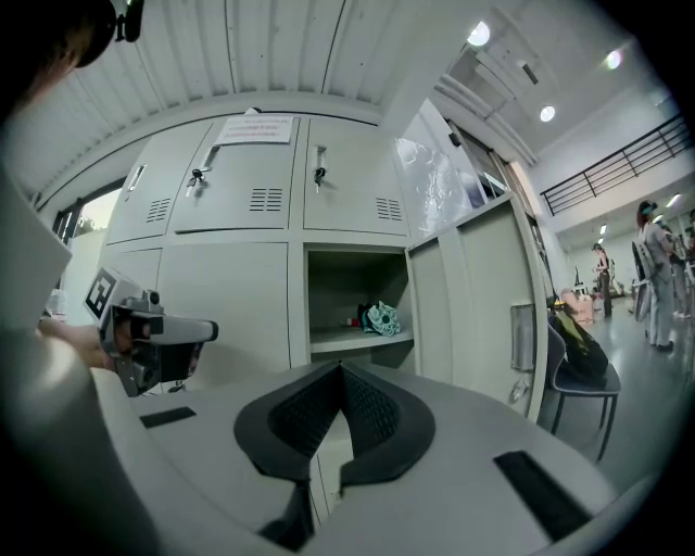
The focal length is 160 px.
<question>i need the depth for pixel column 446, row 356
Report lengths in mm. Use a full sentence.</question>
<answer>From where the picture was taken, pixel column 446, row 356 is about 278mm away.</answer>
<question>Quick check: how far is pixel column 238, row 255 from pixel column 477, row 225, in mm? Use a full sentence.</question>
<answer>The actual distance between pixel column 238, row 255 and pixel column 477, row 225 is close to 438mm.</answer>
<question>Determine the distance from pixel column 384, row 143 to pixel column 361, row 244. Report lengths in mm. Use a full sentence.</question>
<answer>The Euclidean distance from pixel column 384, row 143 to pixel column 361, row 244 measures 407mm.</answer>
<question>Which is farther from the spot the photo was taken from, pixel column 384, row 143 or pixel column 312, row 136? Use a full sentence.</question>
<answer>Of pixel column 384, row 143 and pixel column 312, row 136, the more remote from the camera is pixel column 384, row 143.</answer>
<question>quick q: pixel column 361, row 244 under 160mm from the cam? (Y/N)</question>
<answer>N</answer>
